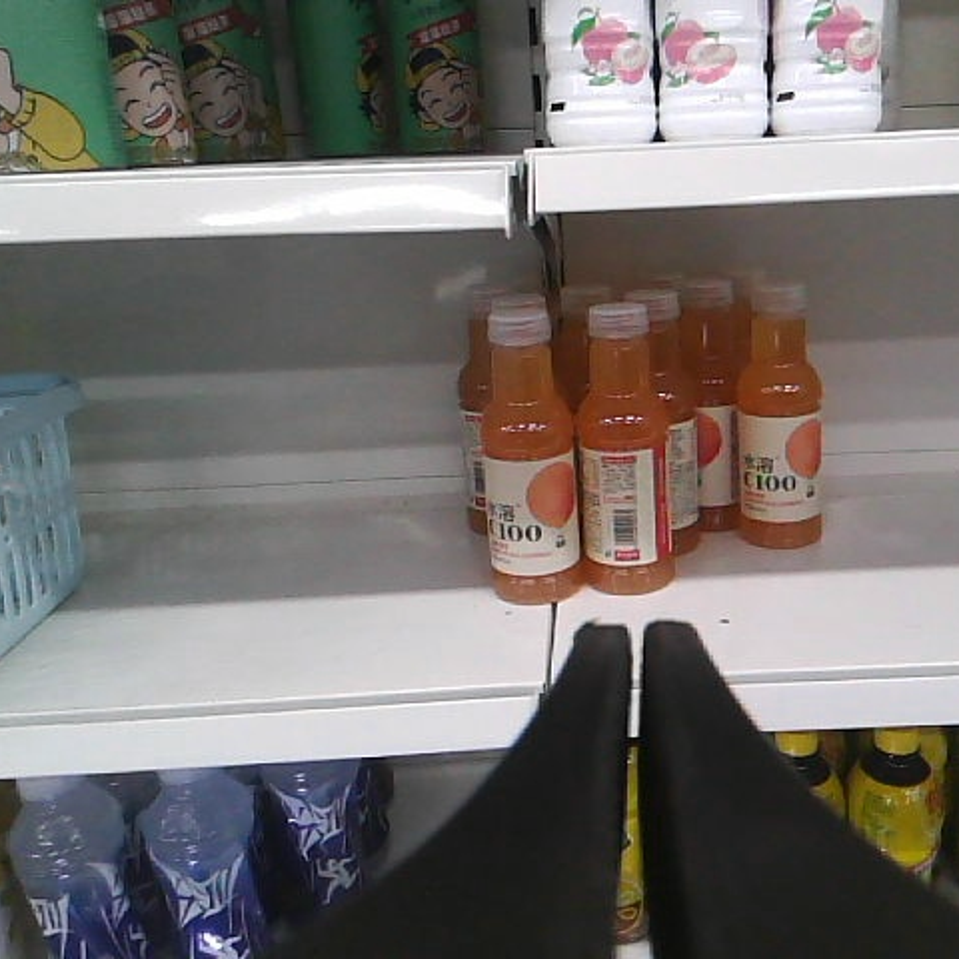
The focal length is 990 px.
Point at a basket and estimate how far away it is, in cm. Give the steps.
Location: (36, 504)
Endpoints: (38, 376), (38, 622)
Apparent span = 622 - 376 = 246 px
Physical span ≈ 17.0 cm
Distance from the camera = focal length · physical span / apparent span = 990 · 17.0 / 246 = 68.4 cm
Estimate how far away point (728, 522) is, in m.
0.776
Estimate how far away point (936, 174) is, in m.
0.477
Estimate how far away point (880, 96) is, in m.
0.568
